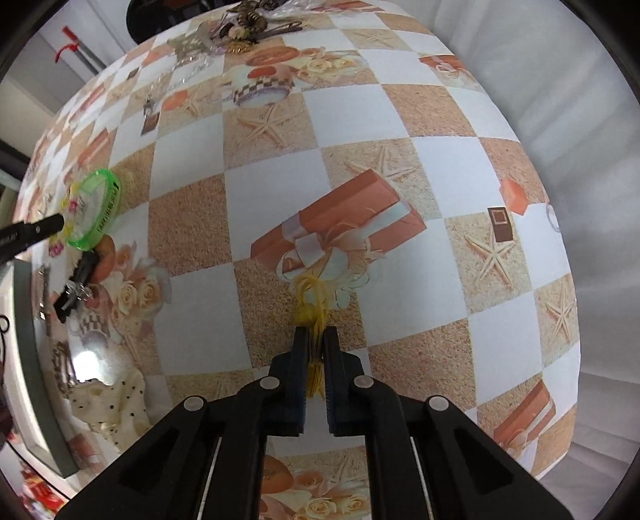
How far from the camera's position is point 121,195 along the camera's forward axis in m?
0.16

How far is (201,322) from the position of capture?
0.14m

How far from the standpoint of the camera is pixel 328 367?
0.273 ft

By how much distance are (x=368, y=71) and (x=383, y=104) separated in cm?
4.8

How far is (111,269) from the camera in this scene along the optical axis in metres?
0.15

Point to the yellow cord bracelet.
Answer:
[310, 304]

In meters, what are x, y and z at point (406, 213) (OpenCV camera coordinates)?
(0.057, -0.037, 0.141)

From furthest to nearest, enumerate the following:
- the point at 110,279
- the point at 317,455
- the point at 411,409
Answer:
the point at 110,279, the point at 317,455, the point at 411,409

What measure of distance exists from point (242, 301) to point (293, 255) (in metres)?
0.04

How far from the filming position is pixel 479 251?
135mm

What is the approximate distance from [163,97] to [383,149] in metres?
0.23

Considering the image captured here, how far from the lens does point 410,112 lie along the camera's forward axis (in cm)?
15.2

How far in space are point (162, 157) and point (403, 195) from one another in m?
0.19

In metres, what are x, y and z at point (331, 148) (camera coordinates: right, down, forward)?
(0.011, -0.083, 0.150)

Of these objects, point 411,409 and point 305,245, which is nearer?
point 411,409

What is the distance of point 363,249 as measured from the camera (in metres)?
0.14

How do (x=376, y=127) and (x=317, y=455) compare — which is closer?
(x=317, y=455)

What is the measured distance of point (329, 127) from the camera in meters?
0.15
